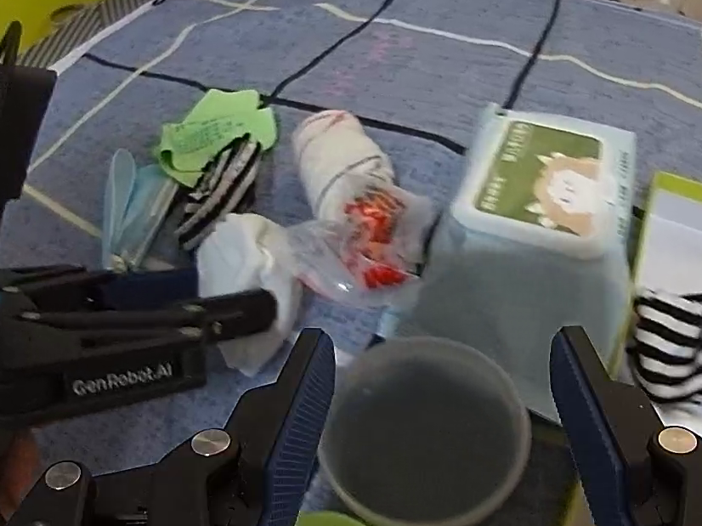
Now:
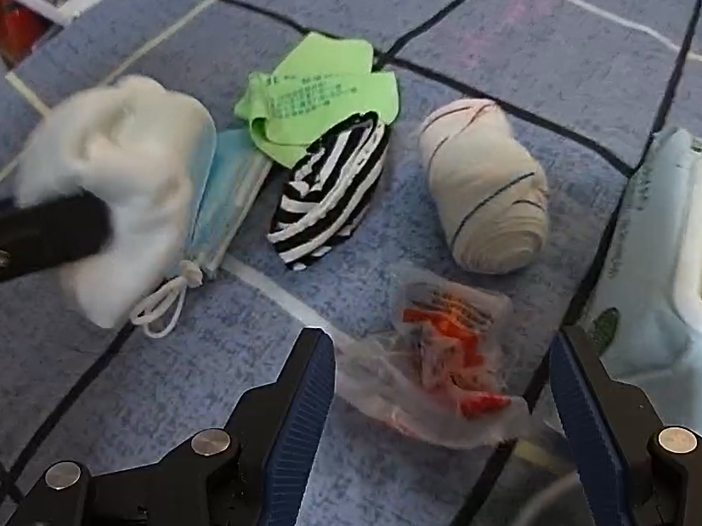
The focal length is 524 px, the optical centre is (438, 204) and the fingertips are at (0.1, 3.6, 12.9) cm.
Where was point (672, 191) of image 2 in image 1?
[475, 147]
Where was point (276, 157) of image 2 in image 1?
[182, 180]
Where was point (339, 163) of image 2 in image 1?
[222, 172]
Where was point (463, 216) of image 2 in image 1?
[321, 192]
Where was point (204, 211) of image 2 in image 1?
[126, 218]
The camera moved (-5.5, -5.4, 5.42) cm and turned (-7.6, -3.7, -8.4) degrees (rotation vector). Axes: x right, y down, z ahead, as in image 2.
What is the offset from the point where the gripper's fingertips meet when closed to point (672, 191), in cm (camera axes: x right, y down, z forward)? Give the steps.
In image 1: (475, 147)
Lens distortion: too large to triangulate
Estimated depth ≈ 20.1 cm
Right of the camera ≈ 9.7 cm
Down from the camera ≈ -0.5 cm
Offset = (right, down, depth) − fingertips = (9.7, -0.5, 20.1) − (0.1, 3.6, 12.9) = (9.6, -4.1, 7.2) cm
Between the fingers? no
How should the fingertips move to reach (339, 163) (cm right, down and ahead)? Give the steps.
In image 1: (222, 172)
Lens distortion: small
Corrected for the turn = (222, 172) rotated by (7.6, 3.7, 8.4) degrees = (269, 74)
Shift in y = 74 − 163 = -89 px
Pixels from centre = 74 − 204 = -130 px
Depth = (focal length × move down − pixels from centre × move ahead) ÷ shift = (524 × (-5.4) − (-130) × 5.42) ÷ (-89) = (-2829.6 − (-704.6)) ÷ (-89) = -2125 ÷ (-89) = 23.9 cm
Right of the camera = (x − centre x) × depth ÷ focal length = (339 − 438) × 23.9 ÷ 524 = -4.5 cm
Down from the camera = (y − centre y) × depth ÷ focal length = (163 − 204) × 23.9 ÷ 524 = -1.9 cm
Offset = (right, down, depth) − fingertips = (-4.5, -1.9, 23.9) − (0.1, 3.6, 12.9) = (-4.6, -5.5, 11.0) cm
Between the fingers? no
